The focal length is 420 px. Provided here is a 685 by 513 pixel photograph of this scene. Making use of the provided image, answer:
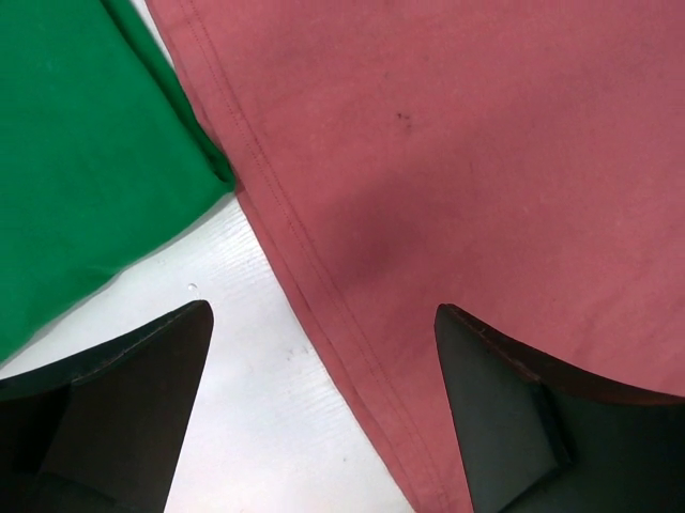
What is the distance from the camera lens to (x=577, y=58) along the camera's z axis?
22.6 centimetres

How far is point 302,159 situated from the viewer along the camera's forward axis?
0.824 feet

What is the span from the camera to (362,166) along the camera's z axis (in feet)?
0.815

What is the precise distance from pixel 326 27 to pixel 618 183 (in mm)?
186

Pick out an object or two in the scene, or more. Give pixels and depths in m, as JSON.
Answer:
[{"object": "green t-shirt", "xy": [75, 192], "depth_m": 0.239}]

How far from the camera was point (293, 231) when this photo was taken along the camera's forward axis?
0.851 feet

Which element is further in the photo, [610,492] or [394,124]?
[394,124]

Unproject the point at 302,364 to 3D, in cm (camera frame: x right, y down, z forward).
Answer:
(-2.3, 6.6, 27.3)

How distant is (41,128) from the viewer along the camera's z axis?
0.779ft

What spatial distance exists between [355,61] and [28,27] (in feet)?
0.600

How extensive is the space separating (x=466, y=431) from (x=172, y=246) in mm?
217

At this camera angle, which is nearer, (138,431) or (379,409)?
(138,431)

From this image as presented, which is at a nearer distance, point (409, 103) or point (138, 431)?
point (138, 431)

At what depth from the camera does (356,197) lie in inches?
9.92

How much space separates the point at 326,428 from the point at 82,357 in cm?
21.3

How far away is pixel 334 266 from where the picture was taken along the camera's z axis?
26.1 centimetres

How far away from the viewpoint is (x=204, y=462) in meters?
0.292

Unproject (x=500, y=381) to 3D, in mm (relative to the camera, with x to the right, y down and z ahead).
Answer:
(36, 26, 94)
